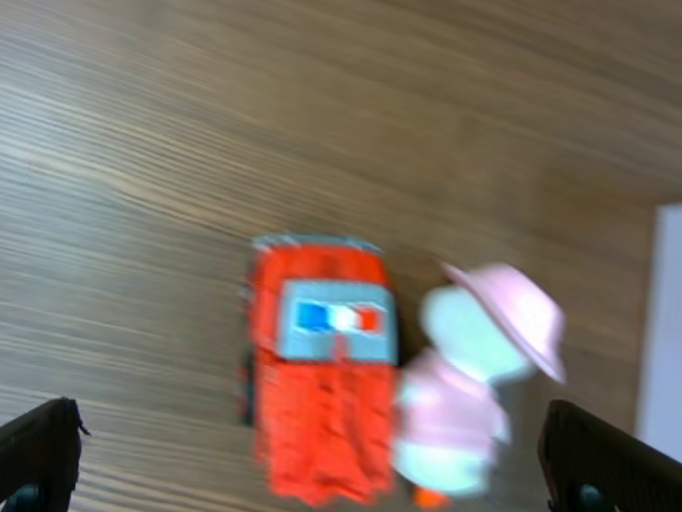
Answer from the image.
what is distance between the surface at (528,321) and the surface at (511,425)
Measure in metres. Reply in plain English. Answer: The estimated distance from the surface at (511,425) to the surface at (528,321) is 0.085 m.
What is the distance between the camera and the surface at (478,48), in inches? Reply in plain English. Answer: Along the camera's viewing axis, the surface at (478,48) is 10.5 in out.
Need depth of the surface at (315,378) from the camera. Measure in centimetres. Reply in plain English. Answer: The surface at (315,378) is at a depth of 16.9 cm.
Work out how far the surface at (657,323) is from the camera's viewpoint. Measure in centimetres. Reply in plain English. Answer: In camera coordinates, the surface at (657,323) has a depth of 28.0 cm.
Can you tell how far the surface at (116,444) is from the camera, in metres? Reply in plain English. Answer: From where the picture was taken, the surface at (116,444) is about 0.214 m away.
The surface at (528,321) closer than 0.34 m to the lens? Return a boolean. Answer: true
